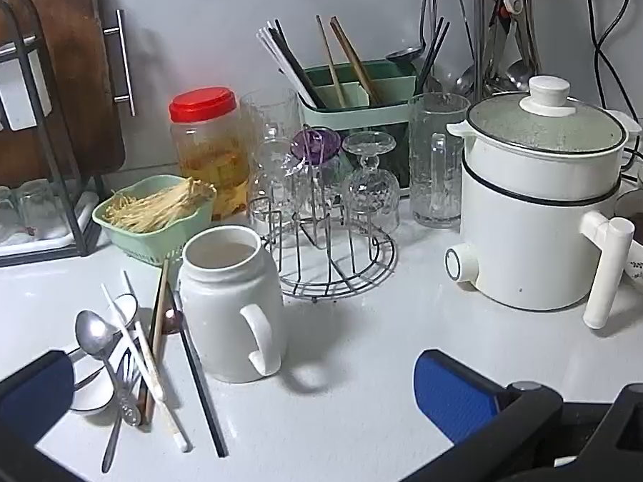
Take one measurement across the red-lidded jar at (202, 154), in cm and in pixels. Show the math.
Real size ≈ 9.2 cm
Edge pixels: (178, 161), (244, 145)
Size in the image = √((244 − 178)² + (161 − 145)²) = 68 px
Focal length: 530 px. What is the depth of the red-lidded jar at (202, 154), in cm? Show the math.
Depth = focal length × real size ÷ size in the image = 530 × 9.2 ÷ 68 = 71.7 cm
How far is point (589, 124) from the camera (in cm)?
40.5
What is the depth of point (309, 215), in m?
0.617
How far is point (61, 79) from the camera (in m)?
0.697
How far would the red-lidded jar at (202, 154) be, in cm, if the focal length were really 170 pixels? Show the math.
Depth = focal length × real size ÷ size in the image = 170 × 9.2 ÷ 68 = 23.0 cm
